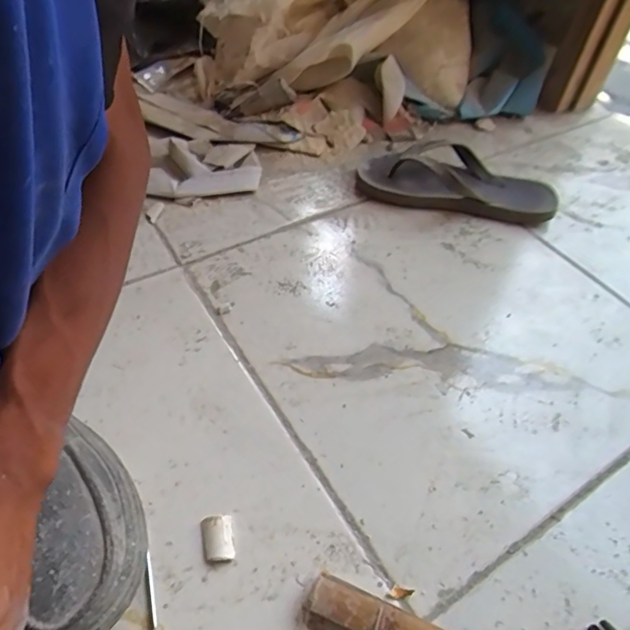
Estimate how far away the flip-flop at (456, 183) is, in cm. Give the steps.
Edges: (357, 169), (559, 200)
Actual size ≈ 27.1 cm
Size in pixels = √((559 − 357)² + (200 − 169)²) = 204 px
Focal length ≈ 490 px
Depth = focal length × actual size ÷ size in pixels = 490 × 27.1 ÷ 204 = 65.1 cm
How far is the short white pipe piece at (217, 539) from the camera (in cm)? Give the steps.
Edges: (217, 515), (217, 562)
Actual size ≈ 3.4 cm
Size in pixels = 562 − 515 = 47 px
Depth = focal length × actual size ÷ size in pixels = 490 × 3.4 ÷ 47 = 35.4 cm
